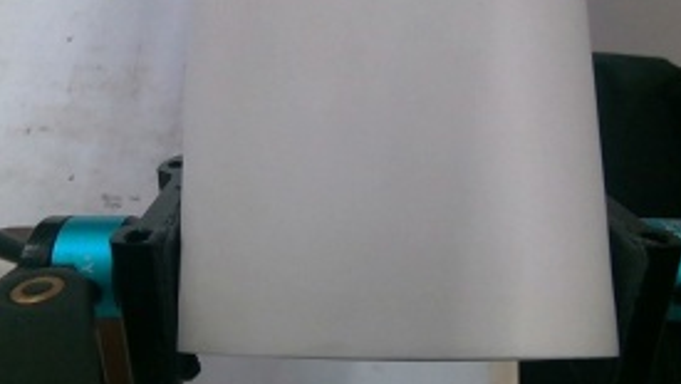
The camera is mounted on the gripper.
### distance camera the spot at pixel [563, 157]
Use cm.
7.0 centimetres.

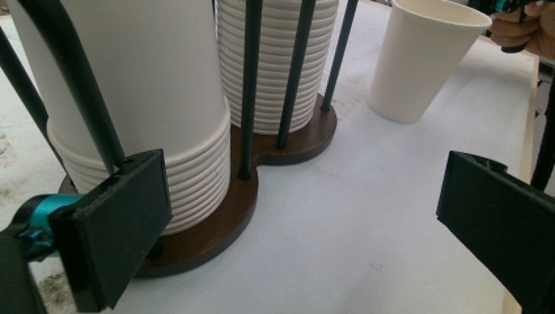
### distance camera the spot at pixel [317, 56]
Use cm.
18.0 centimetres.

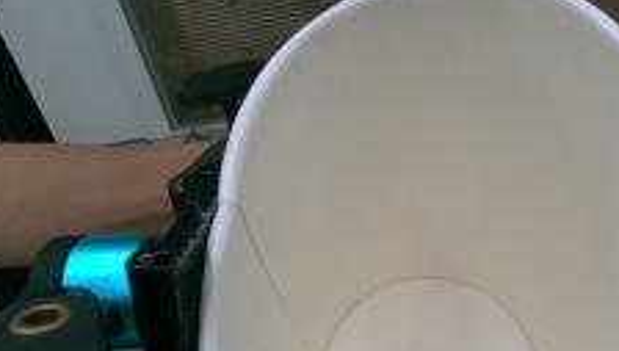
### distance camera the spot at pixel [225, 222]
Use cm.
8.8 centimetres.

